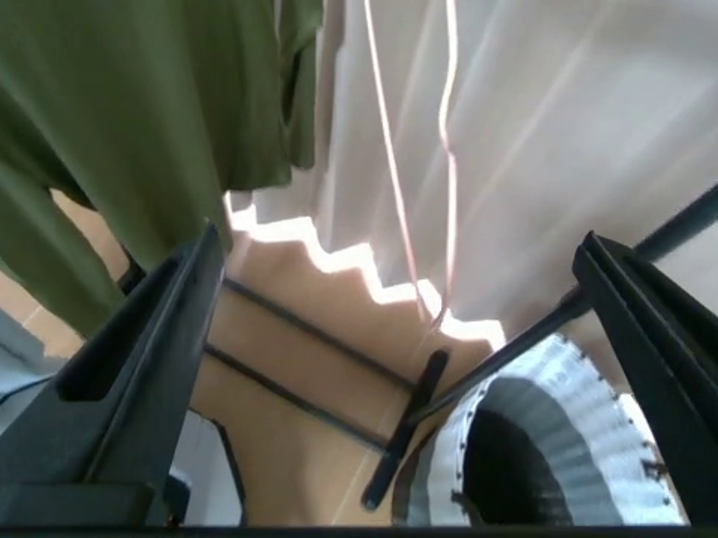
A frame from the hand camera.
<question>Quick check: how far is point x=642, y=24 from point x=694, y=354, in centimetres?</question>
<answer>~52.6 cm</answer>
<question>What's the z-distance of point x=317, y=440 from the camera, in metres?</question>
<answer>~1.045 m</answer>
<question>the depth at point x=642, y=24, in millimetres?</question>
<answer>~492 mm</answer>
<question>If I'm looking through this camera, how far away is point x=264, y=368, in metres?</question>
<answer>~1.080 m</answer>
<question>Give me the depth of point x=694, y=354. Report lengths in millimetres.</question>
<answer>~100 mm</answer>
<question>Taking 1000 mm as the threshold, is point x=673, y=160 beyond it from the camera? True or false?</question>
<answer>False</answer>
